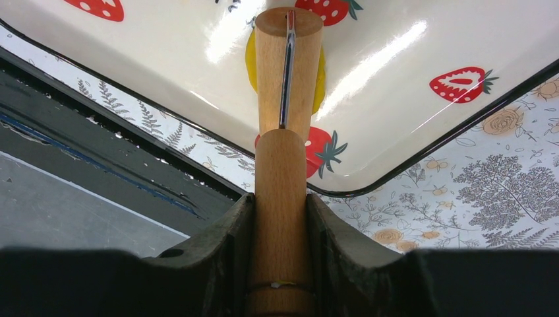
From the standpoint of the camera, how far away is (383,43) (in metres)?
0.20

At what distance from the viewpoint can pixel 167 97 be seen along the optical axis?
240mm

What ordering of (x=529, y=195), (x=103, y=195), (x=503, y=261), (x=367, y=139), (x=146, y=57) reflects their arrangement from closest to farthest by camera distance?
(x=503, y=261)
(x=146, y=57)
(x=367, y=139)
(x=529, y=195)
(x=103, y=195)

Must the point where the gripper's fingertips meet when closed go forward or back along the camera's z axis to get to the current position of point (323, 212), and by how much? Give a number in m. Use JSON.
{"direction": "back", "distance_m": 0.040}

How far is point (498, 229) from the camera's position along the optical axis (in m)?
0.36

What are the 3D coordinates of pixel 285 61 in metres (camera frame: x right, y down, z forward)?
(0.002, -0.055, 0.158)

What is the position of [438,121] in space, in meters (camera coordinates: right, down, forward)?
(0.131, -0.034, 0.238)

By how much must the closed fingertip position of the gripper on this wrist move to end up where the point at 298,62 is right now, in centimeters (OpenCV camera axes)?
(1.0, -7.6, 1.5)

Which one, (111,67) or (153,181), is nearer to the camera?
(111,67)

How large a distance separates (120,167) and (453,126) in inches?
13.32

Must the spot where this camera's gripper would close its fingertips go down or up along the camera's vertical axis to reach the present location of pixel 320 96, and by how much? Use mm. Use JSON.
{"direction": "up", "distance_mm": 72}

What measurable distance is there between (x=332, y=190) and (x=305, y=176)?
0.17 metres

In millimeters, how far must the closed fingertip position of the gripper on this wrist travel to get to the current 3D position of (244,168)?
165

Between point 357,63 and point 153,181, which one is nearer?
point 357,63

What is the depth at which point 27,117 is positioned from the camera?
0.910ft

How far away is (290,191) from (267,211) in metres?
0.01

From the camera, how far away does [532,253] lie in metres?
0.03

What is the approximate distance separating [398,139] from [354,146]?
0.04 m

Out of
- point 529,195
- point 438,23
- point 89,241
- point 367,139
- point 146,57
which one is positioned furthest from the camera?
point 89,241

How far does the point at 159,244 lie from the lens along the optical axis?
1.446ft

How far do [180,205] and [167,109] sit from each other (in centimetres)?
15.5

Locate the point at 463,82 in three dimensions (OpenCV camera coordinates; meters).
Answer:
(0.138, -0.060, 0.214)

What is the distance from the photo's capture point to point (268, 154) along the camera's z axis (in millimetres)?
146

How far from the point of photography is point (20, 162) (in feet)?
1.06

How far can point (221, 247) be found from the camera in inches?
3.07

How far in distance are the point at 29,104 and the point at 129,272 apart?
12.85 inches

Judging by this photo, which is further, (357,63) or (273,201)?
(357,63)
